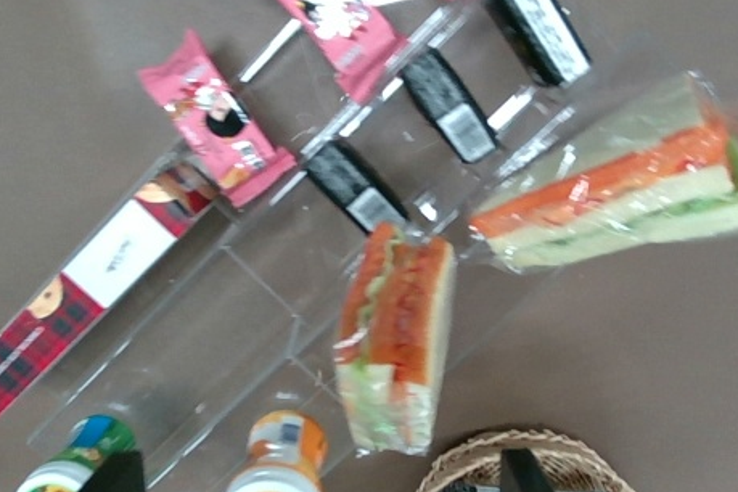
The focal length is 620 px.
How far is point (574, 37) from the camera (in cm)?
35.6
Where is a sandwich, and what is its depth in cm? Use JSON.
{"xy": [658, 174], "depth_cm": 27.8}
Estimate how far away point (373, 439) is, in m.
0.36
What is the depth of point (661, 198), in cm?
28.2
